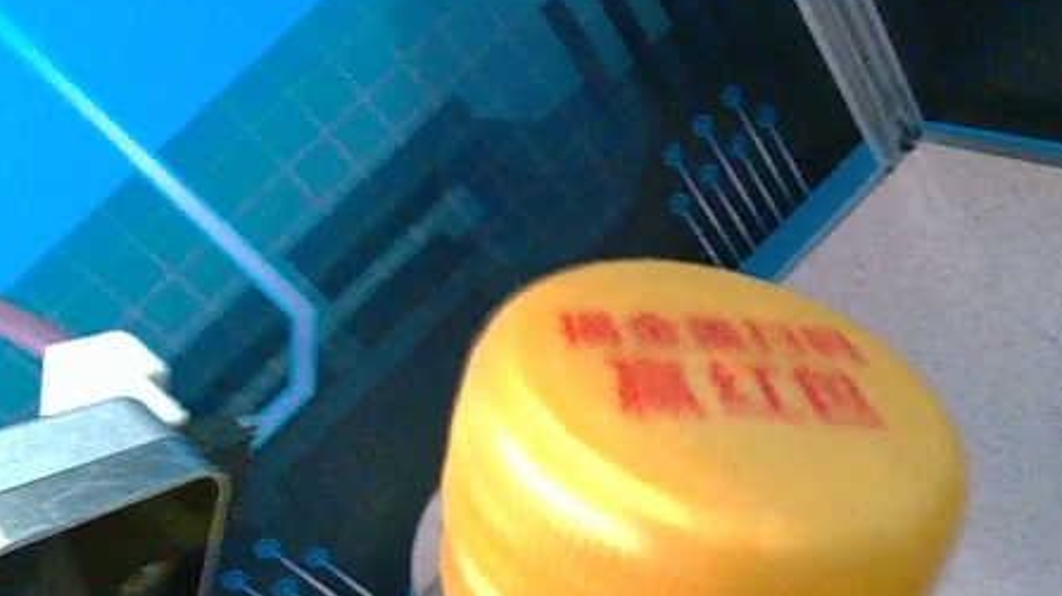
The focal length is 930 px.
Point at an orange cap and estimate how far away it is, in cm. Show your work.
Position in the image: (704, 485)
Edges: (451, 437), (927, 595)
Size in pixels = √((927 − 451)² + (595 − 437)²) = 502 px
True size ≈ 3.2 cm
Depth = focal length × true size / size in pixels = 930 × 3.2 / 502 = 5.9 cm
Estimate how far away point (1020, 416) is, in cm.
57.9
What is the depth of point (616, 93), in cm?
74.3
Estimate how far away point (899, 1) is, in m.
0.755
